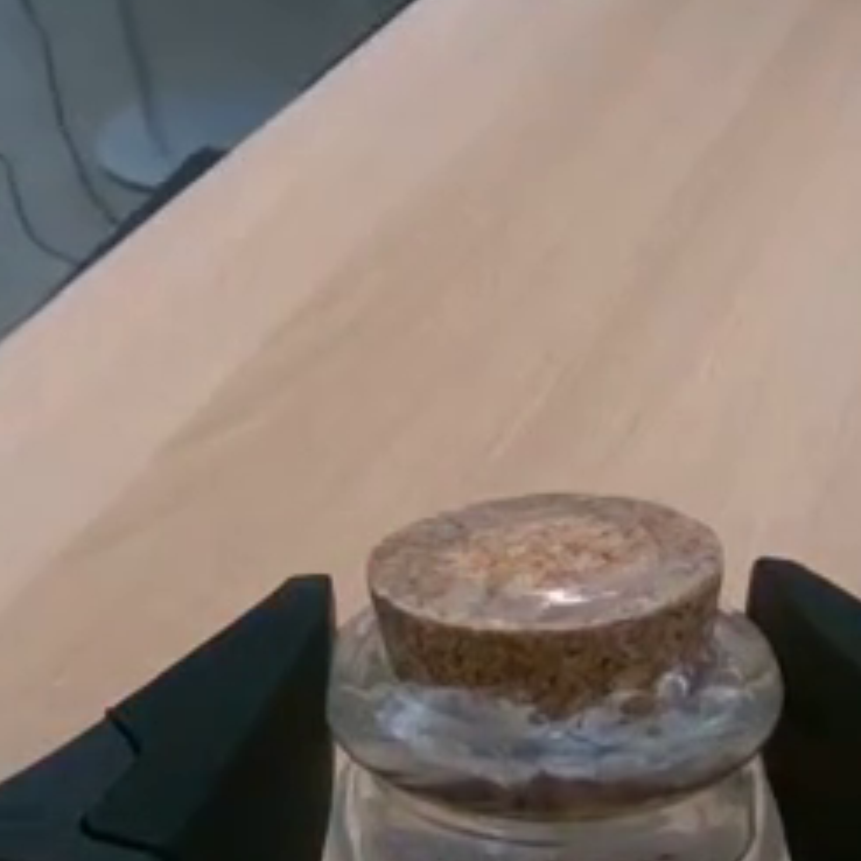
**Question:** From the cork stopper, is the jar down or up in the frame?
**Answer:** Down

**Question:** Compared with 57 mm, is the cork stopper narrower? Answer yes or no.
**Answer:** Yes

